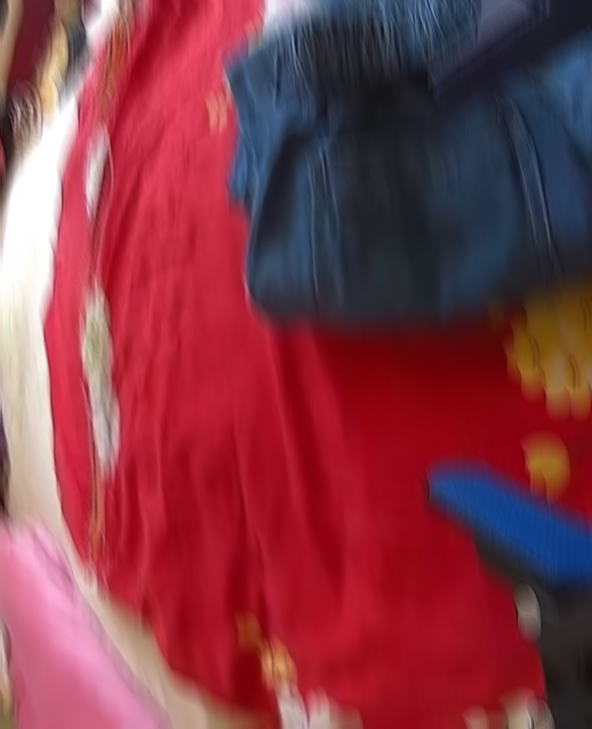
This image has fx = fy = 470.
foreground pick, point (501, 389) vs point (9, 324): Point (501, 389).
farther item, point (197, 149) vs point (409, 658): Point (197, 149).
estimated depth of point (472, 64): 7.9 centimeters.
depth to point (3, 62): 121.0 centimeters.
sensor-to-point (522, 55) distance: 7.1 centimeters.
